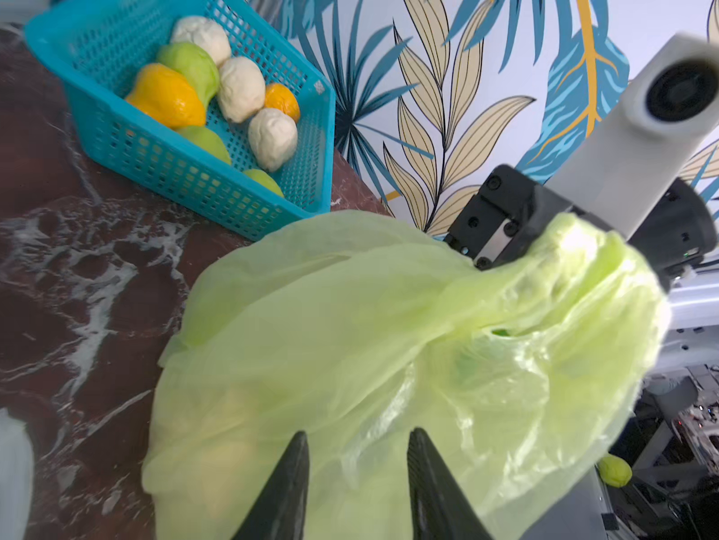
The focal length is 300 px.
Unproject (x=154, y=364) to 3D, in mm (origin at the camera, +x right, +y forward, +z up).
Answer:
(-175, 258, -75)

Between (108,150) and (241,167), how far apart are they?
0.172 m

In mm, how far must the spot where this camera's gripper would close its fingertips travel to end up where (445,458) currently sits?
41

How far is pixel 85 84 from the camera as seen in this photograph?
219 millimetres

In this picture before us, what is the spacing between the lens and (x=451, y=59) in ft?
1.859

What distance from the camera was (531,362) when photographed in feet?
0.356

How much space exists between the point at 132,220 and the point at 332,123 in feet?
0.980

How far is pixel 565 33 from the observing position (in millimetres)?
498

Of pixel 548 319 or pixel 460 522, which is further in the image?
pixel 548 319

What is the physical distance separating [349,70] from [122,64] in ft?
1.417

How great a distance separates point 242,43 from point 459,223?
1.642ft

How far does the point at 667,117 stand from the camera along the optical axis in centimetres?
13.0

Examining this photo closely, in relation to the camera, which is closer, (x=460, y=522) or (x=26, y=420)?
(x=460, y=522)

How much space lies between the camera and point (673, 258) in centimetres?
19.6

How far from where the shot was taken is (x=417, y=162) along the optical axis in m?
0.677

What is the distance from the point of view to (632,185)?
145mm

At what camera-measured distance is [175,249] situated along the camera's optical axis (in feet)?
1.045

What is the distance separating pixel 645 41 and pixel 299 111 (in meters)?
0.560

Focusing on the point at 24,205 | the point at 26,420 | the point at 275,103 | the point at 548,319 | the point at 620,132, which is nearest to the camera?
the point at 548,319

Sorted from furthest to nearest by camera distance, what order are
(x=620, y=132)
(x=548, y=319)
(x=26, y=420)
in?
(x=26, y=420) → (x=620, y=132) → (x=548, y=319)

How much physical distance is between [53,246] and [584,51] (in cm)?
74.8

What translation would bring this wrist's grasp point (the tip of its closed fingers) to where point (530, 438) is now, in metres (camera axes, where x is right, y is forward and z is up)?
(0.065, 0.019, -0.009)

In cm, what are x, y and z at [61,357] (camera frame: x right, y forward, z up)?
(-22.0, 22.2, -6.0)

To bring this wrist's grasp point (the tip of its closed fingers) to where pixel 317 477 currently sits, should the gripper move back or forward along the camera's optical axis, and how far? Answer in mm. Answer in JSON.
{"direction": "forward", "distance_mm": 18}

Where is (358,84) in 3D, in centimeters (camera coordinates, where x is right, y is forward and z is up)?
(-0.2, 64.5, 37.0)

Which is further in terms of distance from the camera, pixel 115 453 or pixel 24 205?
pixel 24 205

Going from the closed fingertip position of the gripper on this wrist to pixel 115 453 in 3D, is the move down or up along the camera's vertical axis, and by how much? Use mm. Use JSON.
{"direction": "down", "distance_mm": 74}
